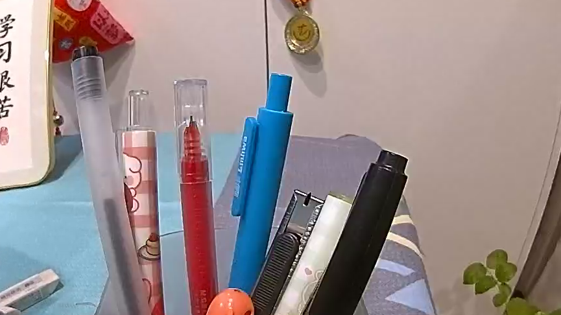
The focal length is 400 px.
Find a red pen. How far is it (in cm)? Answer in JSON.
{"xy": [190, 94], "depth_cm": 11.4}
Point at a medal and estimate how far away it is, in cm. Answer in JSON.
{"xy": [301, 29], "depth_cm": 54.3}
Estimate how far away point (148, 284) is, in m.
0.110
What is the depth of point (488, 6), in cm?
45.4
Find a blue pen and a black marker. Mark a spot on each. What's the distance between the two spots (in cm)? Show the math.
Blue pen: pixel (266, 135), depth ~ 10.7 cm
Black marker: pixel (377, 199), depth ~ 8.7 cm
Gap in the image plane ~ 3.0 cm
Depth gap = 10.7 - 8.7 = 2.0 cm
Distance = sqrt(gap in the image plane**2 + depth gap**2) = sqrt(3.0**2 + 2.0**2) = 3.6 cm
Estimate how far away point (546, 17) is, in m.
0.425
